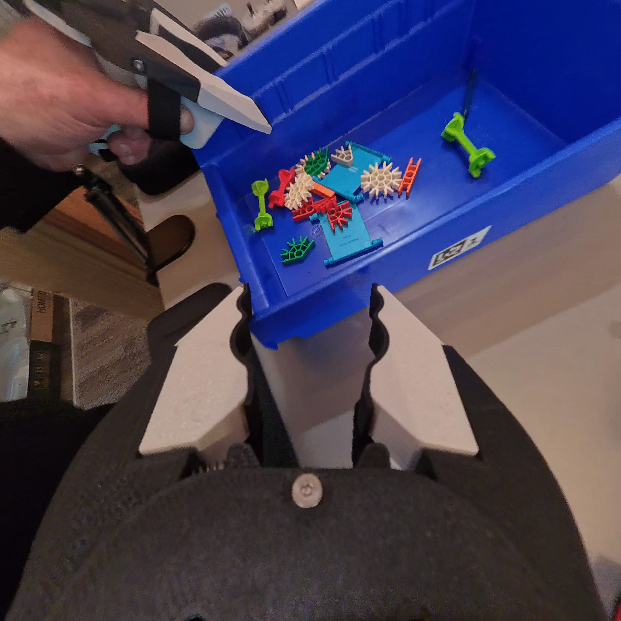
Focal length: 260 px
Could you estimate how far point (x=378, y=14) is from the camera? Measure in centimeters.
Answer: 21.0cm
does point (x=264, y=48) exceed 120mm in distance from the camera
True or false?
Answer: true
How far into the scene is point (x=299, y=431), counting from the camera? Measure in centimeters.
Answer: 21.0cm
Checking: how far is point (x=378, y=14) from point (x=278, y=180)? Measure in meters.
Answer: 0.153m
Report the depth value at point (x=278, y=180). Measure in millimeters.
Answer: 290mm
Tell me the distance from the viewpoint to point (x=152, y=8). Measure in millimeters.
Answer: 196mm
